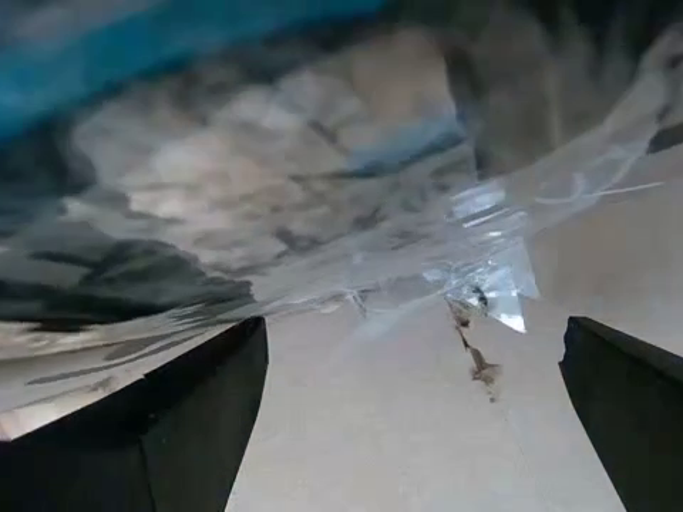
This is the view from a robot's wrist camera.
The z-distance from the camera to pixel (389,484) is one hundred eighty-two millimetres.
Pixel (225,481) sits eighty-three millimetres from the camera.
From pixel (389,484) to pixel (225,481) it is one hundred eighteen millimetres.
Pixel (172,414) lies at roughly sixty-six millimetres from the camera.
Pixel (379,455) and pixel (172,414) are one hundred thirty-nine millimetres apart.
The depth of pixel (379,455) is one hundred eighty-five millimetres.
